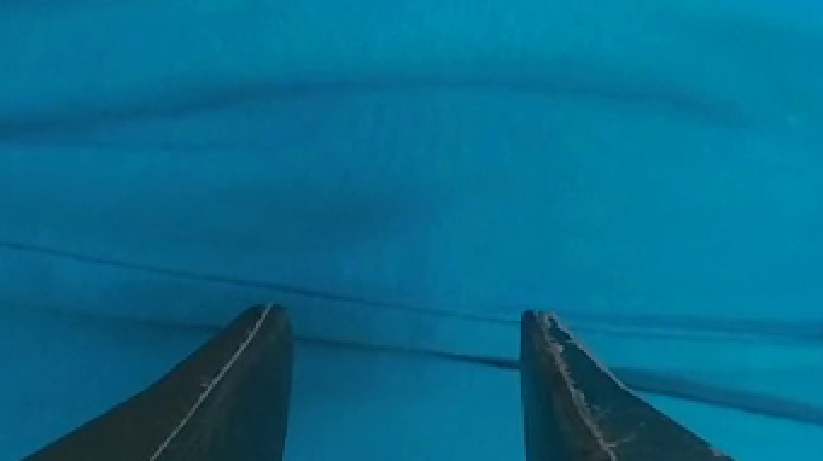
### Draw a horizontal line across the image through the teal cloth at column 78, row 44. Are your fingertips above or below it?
Below.

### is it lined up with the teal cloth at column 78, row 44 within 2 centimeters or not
No.

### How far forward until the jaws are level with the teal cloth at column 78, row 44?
4.6 centimeters.

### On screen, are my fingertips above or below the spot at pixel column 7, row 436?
Above.

